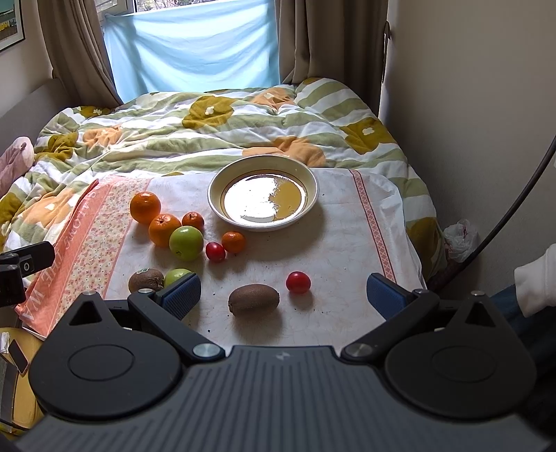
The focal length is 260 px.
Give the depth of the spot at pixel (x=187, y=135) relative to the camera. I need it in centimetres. 100 cm
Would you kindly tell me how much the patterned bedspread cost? I'm sorry, but I can't tell the bedspread's price from a photo.
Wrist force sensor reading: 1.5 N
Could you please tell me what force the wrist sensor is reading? 1.5 N.
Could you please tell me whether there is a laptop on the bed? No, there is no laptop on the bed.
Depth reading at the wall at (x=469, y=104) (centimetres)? 67 cm
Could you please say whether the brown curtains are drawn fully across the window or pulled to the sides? Pulled to the sides.
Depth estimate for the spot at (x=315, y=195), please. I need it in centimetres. 45 cm
